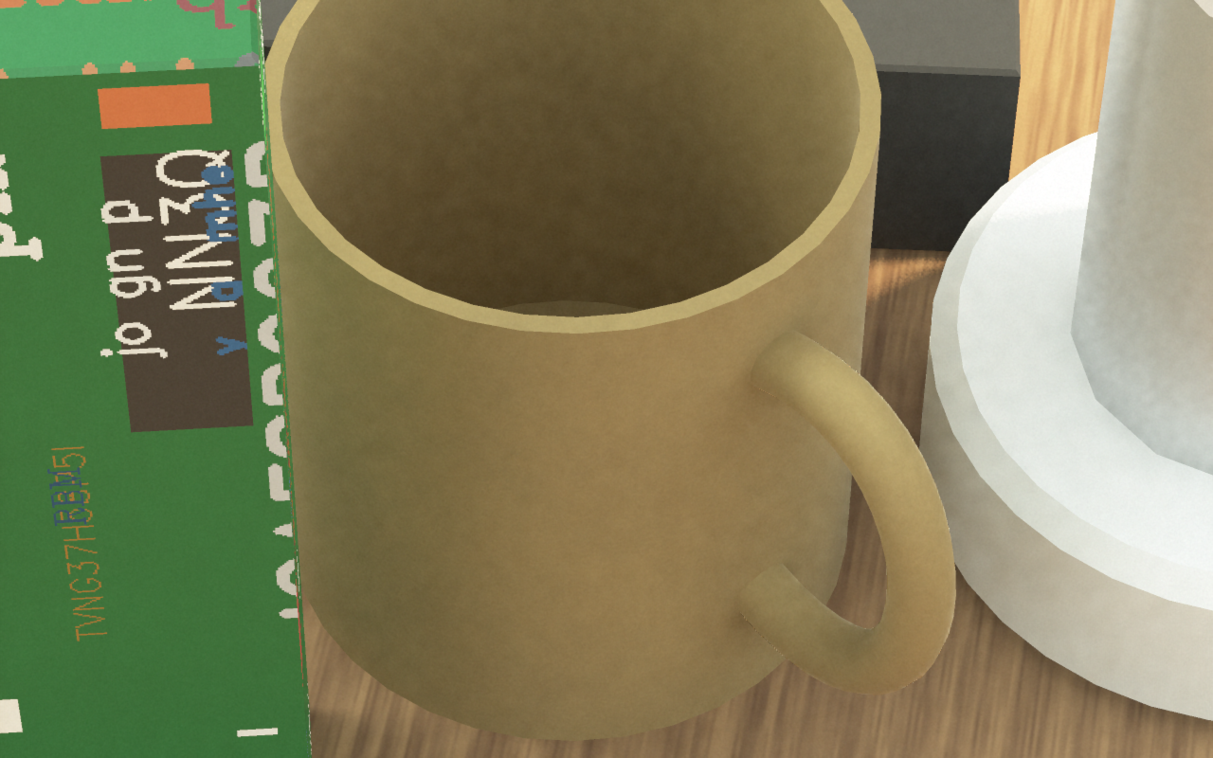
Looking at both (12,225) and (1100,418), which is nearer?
(12,225)

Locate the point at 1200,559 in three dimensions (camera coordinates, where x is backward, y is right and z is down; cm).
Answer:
(-67.3, 8.9, 2.7)

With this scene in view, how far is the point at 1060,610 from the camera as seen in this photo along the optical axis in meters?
0.689

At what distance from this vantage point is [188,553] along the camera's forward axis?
60.5cm

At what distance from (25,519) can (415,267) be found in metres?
0.143

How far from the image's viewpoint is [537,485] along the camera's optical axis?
0.646 m

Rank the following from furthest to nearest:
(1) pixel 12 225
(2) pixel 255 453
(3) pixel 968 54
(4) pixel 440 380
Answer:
(3) pixel 968 54 > (4) pixel 440 380 > (2) pixel 255 453 > (1) pixel 12 225

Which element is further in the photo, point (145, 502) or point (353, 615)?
point (353, 615)

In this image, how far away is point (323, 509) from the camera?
0.681 m

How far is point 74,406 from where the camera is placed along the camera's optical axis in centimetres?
58.0

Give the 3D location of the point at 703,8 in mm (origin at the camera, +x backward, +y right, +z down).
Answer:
(-687, 15, -57)

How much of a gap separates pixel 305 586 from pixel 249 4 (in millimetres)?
186

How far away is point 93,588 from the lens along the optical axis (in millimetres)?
609

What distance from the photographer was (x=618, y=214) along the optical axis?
729mm

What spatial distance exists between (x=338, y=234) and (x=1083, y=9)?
212mm

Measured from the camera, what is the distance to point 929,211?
75.1cm

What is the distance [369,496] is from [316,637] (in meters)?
0.048
